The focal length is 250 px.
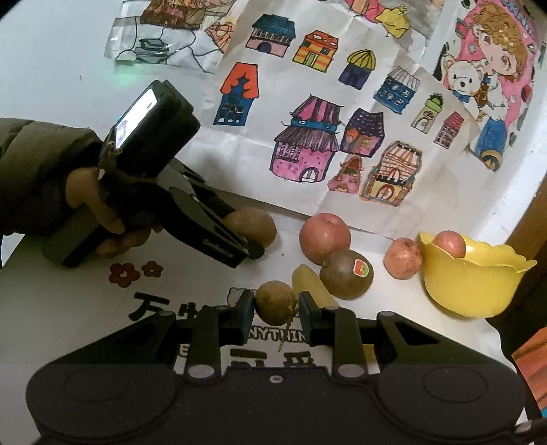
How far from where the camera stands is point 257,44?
218 millimetres

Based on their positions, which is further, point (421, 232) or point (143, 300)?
point (421, 232)

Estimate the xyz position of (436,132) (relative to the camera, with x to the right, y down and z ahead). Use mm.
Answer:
(232, -150, 296)

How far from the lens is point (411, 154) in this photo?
0.32 m

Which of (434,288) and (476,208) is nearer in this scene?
(434,288)

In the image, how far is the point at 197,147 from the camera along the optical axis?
0.28 m

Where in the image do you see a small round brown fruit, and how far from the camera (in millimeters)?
[275, 303], 134 millimeters

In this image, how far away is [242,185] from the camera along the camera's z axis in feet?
1.02

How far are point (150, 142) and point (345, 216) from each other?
11.47 inches

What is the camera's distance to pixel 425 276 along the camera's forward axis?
36.6 centimetres

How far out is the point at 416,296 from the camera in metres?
0.35

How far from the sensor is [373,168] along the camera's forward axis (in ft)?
1.07

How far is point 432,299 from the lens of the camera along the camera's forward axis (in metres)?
0.36

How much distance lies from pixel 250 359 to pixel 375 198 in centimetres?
27.8

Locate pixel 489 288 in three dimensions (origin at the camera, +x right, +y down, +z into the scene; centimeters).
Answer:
(28.4, 6.9, 24.9)

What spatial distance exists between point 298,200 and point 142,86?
24.7 cm

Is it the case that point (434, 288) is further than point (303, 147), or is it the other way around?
point (434, 288)

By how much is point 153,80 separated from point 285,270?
0.903ft
